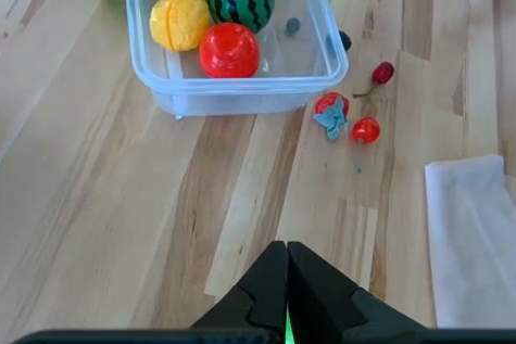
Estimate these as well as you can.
<question>Which sideways move, left or right, gets the gripper away from the red ball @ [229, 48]? Return JSON.</question>
<answer>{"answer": "right"}</answer>
<question>Which sideways direction, as seen in the image, moves the gripper toward the yellow fruit @ [181, 17]? Return JSON.</question>
<answer>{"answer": "left"}</answer>
